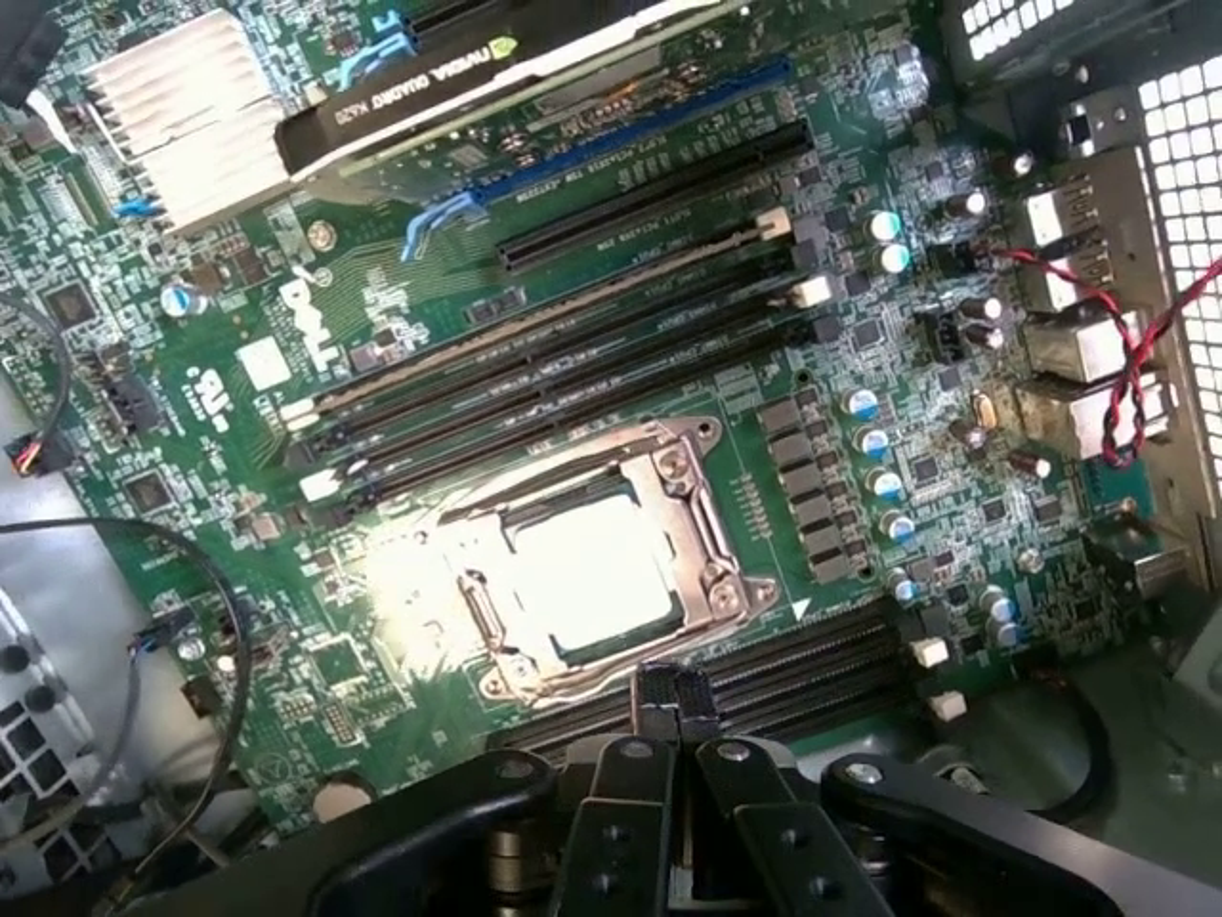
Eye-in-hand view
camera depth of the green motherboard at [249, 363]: 222 millimetres
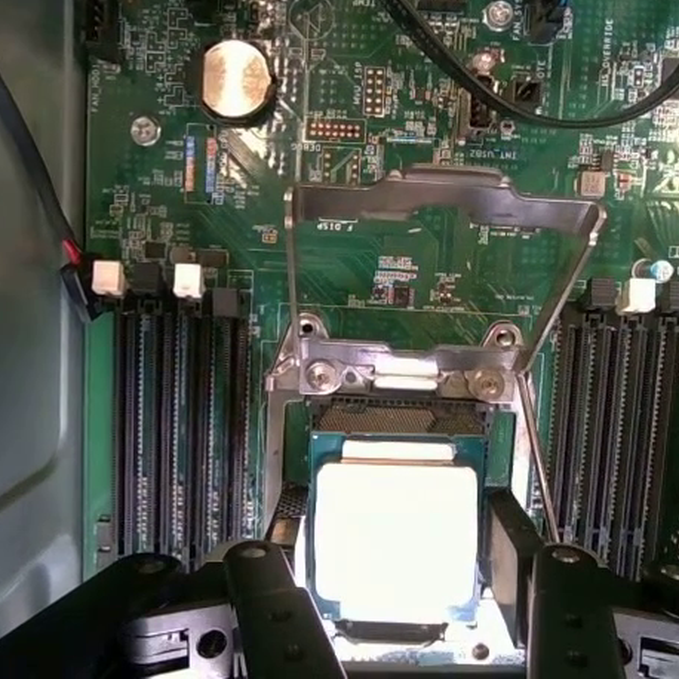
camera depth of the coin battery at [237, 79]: 154 millimetres
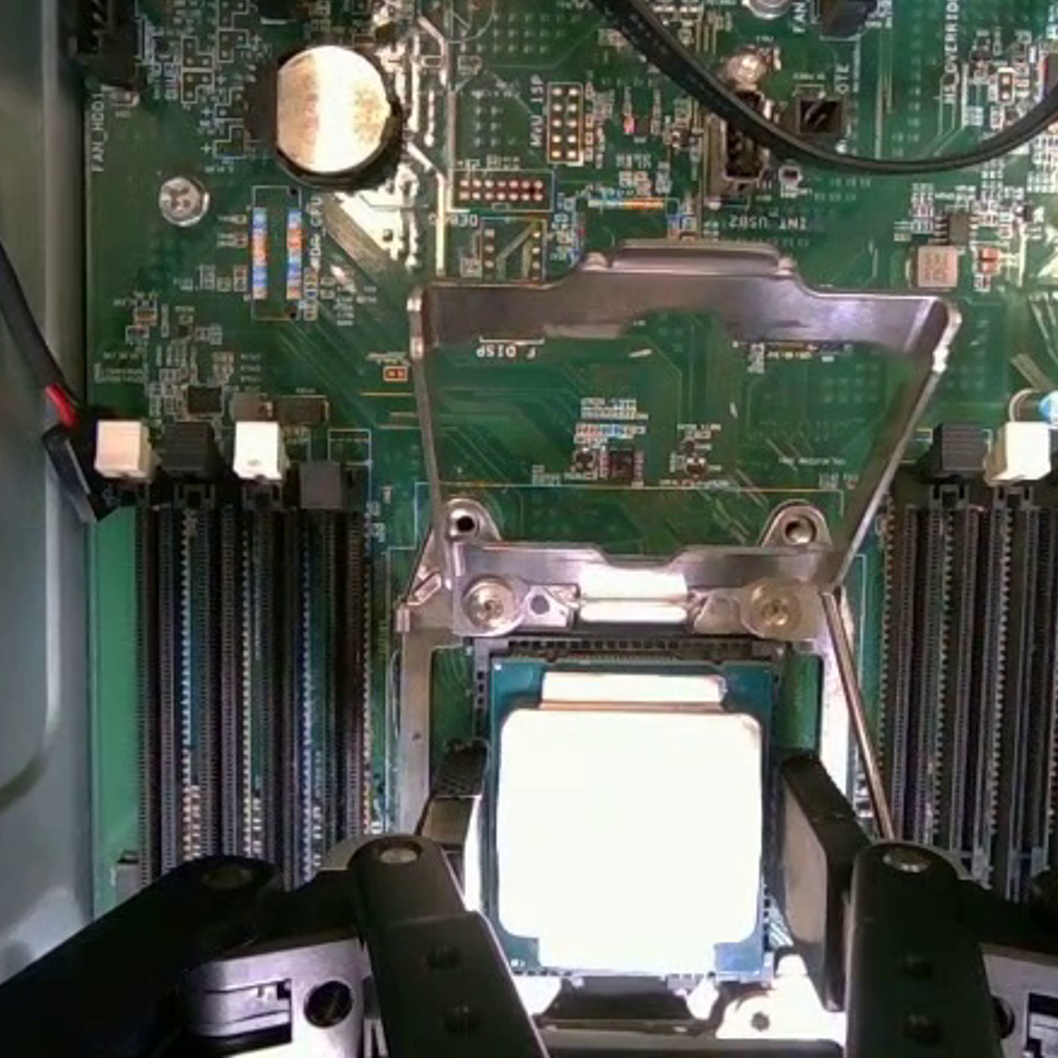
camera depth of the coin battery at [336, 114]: 150 millimetres
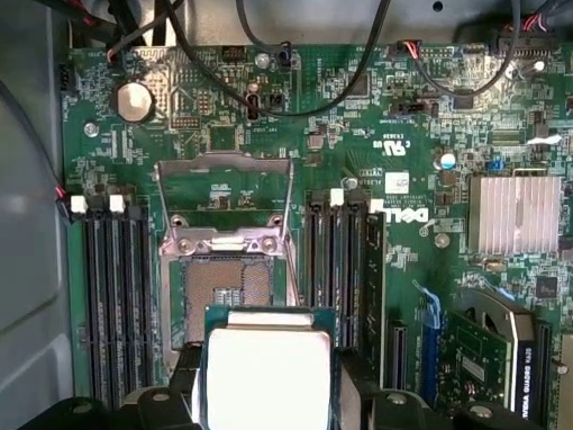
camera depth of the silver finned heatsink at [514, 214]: 233 millimetres
